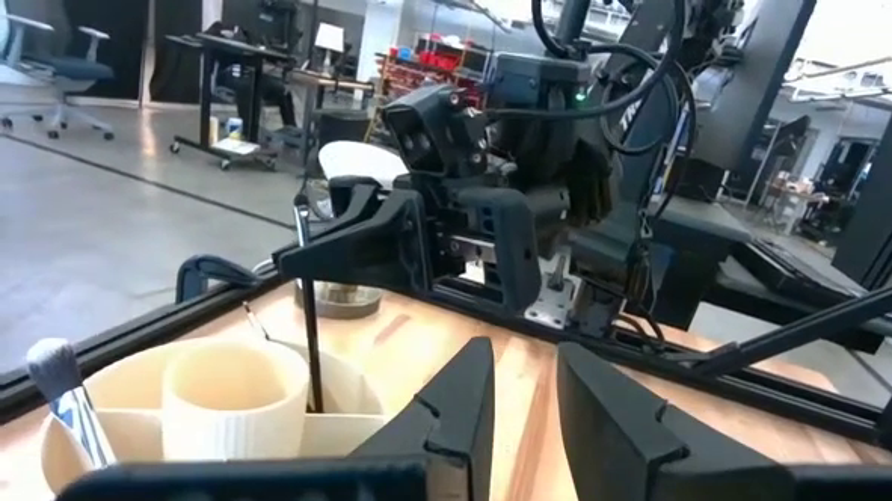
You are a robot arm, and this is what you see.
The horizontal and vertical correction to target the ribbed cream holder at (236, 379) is 139 millimetres left and 80 millimetres down.
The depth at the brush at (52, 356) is 208 millimetres.
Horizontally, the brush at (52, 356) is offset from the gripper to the left.
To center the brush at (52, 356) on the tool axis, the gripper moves 197 millimetres left and 48 millimetres down.
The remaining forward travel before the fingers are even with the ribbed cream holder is 119 millimetres.
